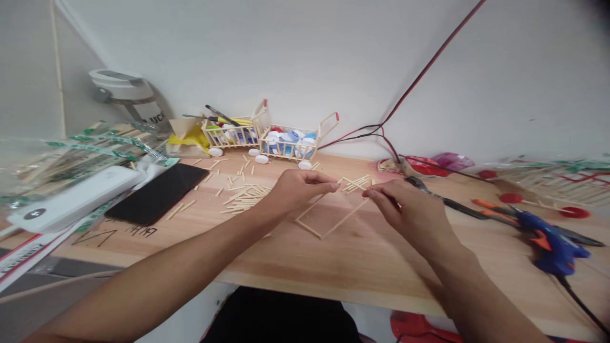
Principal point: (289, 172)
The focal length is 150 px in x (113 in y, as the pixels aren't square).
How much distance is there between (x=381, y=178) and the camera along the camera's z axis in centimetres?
38.6

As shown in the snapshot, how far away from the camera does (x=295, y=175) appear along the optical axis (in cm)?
22.5

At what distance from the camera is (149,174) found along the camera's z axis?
11.78 inches

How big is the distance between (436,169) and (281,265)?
46.0 cm

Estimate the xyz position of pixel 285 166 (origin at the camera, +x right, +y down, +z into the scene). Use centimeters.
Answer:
(-1.1, -1.9, 38.6)

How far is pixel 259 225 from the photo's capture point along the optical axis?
18.1 cm

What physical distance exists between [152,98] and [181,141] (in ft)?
0.481

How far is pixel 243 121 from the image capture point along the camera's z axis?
343mm

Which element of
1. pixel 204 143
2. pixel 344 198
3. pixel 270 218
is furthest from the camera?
pixel 204 143

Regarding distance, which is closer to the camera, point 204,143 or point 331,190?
point 331,190

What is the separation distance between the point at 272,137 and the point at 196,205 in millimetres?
242

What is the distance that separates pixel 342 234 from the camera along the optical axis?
0.262 m

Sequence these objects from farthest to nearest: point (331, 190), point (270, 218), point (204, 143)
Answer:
point (204, 143), point (331, 190), point (270, 218)

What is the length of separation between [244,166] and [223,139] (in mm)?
96

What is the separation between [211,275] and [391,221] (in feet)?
0.788

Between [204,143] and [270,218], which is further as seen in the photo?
[204,143]

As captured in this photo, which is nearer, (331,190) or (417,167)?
(331,190)

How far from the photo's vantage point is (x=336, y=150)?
0.433m

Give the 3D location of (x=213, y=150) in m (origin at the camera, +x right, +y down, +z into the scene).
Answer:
(-0.189, -0.068, 0.373)

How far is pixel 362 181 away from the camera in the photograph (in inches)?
14.46

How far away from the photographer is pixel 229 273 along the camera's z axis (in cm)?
20.4

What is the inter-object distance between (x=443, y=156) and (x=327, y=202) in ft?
1.190

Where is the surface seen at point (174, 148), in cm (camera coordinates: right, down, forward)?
(-27.0, -7.0, 35.4)
